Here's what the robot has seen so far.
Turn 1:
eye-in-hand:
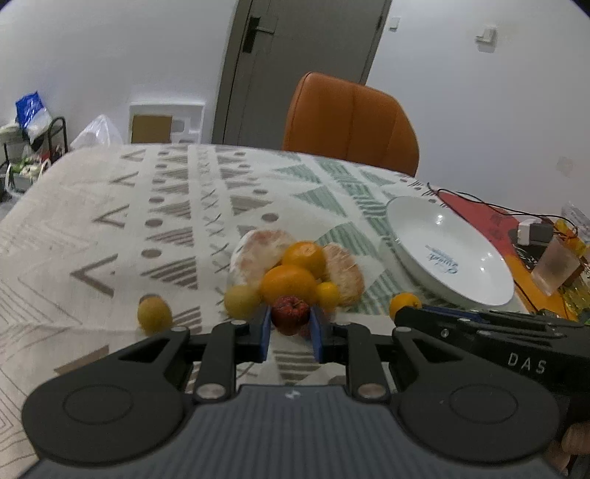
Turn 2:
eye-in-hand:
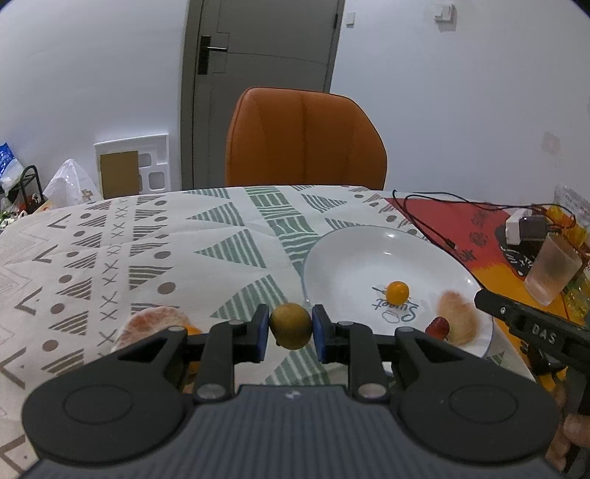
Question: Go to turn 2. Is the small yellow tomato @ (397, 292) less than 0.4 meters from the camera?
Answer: Yes

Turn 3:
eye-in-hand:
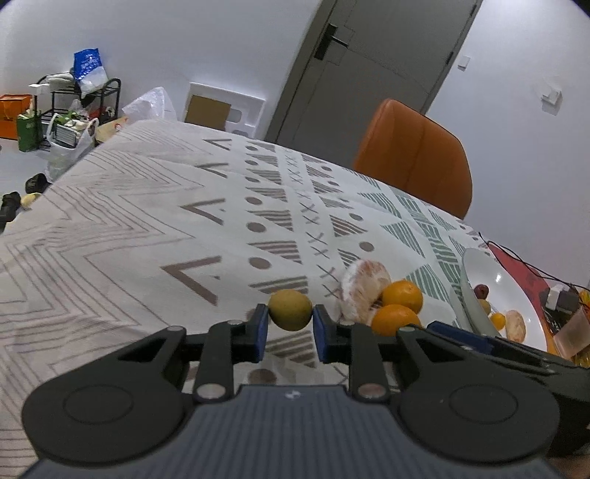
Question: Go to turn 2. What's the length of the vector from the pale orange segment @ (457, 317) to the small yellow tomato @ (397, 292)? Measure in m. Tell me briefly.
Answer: Around 0.072 meters.

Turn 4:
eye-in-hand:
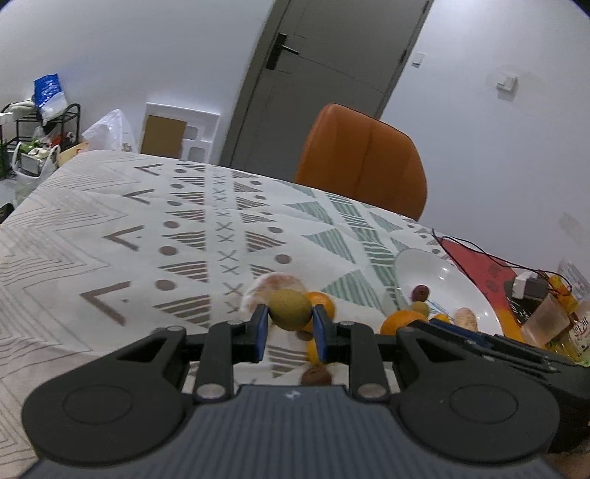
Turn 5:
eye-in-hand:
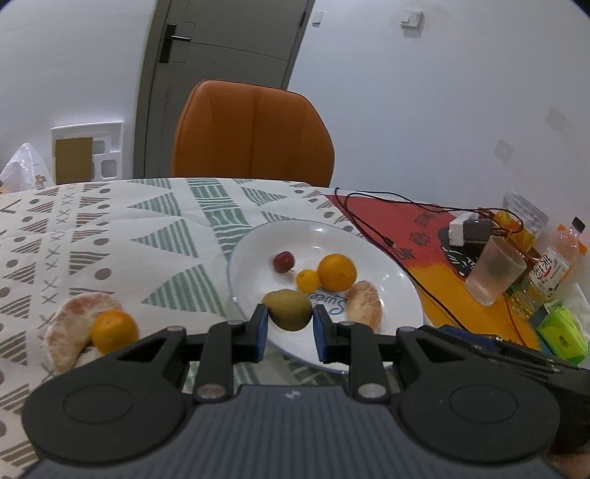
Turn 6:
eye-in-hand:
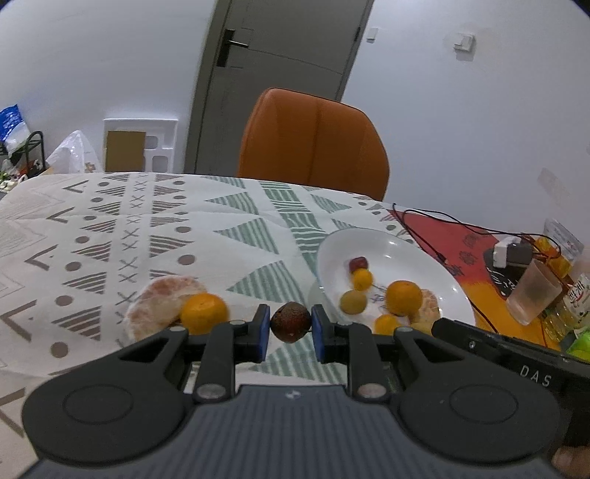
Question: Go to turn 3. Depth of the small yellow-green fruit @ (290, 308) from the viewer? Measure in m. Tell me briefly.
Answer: 0.137 meters, roughly.

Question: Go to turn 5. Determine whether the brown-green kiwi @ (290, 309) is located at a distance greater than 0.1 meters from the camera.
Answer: Yes

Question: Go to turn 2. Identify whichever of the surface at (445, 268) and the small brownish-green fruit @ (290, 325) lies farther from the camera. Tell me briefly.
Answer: The surface at (445, 268) lies farther out.

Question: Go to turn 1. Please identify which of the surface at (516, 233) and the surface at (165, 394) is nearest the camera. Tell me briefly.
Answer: The surface at (165, 394) is closer to the camera.

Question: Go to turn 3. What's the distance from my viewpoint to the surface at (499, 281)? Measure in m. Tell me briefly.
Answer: I'd estimate 0.351 meters.

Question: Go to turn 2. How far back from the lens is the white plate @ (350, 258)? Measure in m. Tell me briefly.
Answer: Its depth is about 0.302 meters.

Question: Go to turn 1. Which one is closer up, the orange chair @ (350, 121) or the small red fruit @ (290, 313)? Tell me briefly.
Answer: The small red fruit is closer.

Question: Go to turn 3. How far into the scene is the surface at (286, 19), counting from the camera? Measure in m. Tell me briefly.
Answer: Maybe 1.104 meters.

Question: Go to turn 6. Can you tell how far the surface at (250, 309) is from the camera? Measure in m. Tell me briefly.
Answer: Roughly 0.247 meters from the viewpoint.

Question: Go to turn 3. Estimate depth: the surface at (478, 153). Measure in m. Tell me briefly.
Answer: 1.054 meters or so.

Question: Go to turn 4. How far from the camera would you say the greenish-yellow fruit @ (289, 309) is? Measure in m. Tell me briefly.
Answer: 0.137 meters or so.

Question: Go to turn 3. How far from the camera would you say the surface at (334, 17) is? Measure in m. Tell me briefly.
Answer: Roughly 1.099 meters from the viewpoint.

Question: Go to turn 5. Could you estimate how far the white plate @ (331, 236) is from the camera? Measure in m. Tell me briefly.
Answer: It's about 0.344 meters away.

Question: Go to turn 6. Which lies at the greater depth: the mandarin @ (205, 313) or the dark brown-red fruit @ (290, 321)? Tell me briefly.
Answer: The mandarin, I'd say.

